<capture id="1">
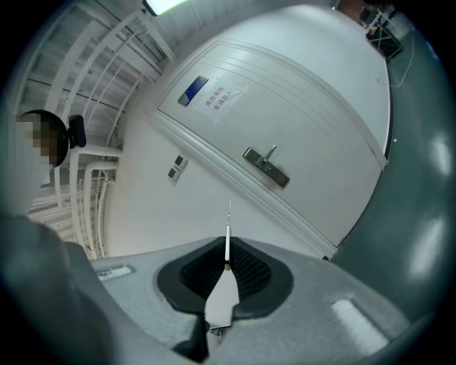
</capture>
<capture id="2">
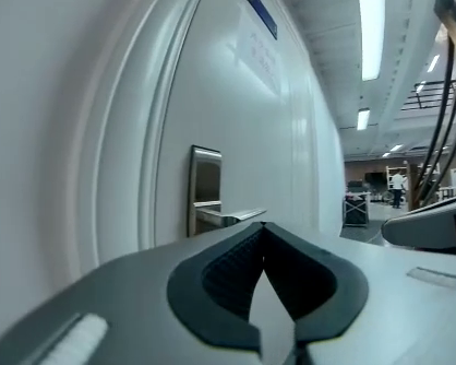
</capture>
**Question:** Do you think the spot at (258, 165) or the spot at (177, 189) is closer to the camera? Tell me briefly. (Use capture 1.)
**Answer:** Closer: the spot at (258, 165)

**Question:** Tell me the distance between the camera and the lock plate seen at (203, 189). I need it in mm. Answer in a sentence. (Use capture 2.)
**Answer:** That's 307 mm.

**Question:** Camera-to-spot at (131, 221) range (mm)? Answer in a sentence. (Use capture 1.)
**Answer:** It's about 872 mm away.

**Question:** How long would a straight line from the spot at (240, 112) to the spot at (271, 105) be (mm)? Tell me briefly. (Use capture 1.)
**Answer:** roughly 215 mm

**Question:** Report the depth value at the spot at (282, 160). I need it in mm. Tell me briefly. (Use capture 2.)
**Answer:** Approximately 584 mm.

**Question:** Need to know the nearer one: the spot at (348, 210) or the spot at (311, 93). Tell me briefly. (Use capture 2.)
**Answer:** The spot at (311, 93), by the look of it.

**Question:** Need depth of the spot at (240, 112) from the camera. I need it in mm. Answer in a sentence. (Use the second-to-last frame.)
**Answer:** The depth is 628 mm.

